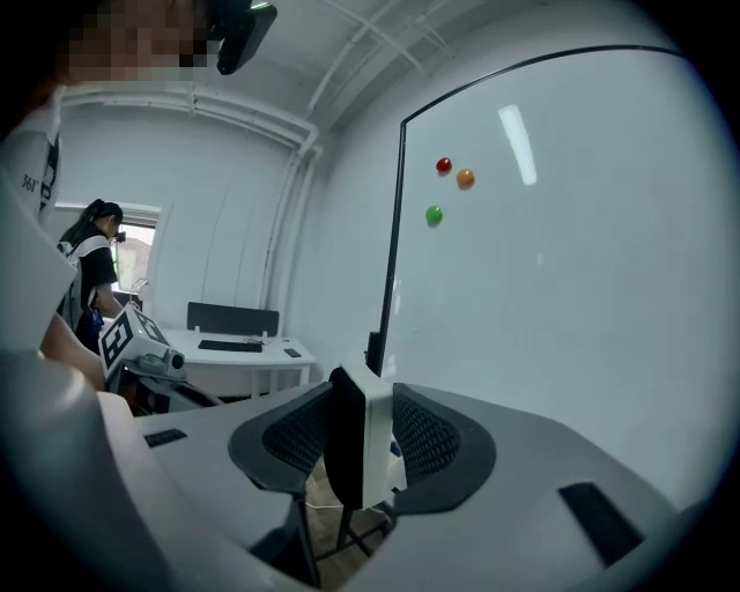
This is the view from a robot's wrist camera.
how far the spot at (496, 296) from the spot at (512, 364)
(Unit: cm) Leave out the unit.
8.4
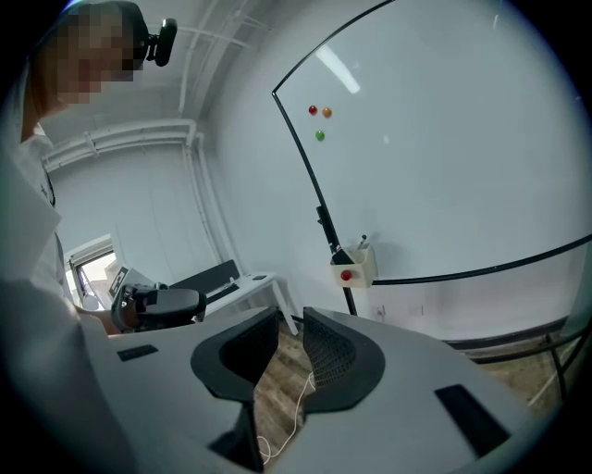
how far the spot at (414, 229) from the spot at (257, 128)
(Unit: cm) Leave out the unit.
139.2
